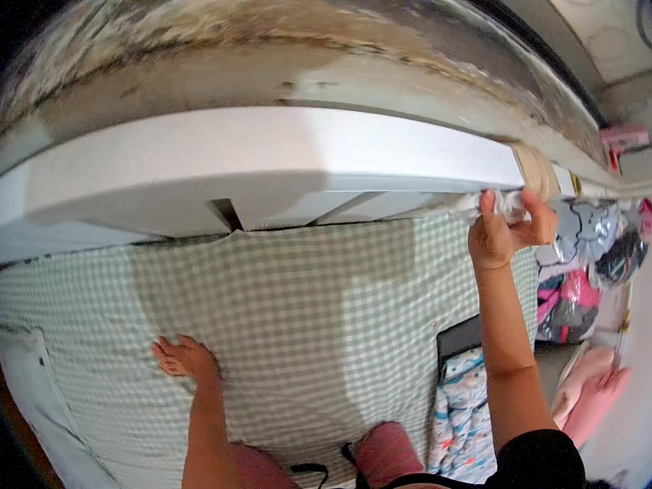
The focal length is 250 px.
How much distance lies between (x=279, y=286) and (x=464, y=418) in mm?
624

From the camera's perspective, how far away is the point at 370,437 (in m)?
0.558

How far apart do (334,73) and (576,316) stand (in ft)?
4.278

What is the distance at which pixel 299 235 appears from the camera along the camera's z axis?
492 mm

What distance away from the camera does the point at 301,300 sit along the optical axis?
0.509 metres

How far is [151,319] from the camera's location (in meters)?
0.425

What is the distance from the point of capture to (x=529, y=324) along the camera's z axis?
71.6 cm

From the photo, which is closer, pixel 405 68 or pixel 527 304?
pixel 405 68

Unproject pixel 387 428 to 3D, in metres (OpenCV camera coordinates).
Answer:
(0.163, 0.531, 0.563)

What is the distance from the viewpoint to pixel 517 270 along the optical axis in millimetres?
699

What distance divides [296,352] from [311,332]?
2.26 inches

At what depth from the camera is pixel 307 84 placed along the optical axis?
0.133 metres

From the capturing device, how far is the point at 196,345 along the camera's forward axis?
46.7 centimetres

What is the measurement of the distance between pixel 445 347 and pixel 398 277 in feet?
0.868

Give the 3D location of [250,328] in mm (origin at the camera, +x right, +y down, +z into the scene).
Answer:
(-158, 173, 486)

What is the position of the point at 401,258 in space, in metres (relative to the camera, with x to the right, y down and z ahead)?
(0.174, 0.032, 0.560)

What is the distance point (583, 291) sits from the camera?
0.637 m

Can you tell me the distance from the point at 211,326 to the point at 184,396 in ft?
0.653

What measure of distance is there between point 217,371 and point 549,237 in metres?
0.623
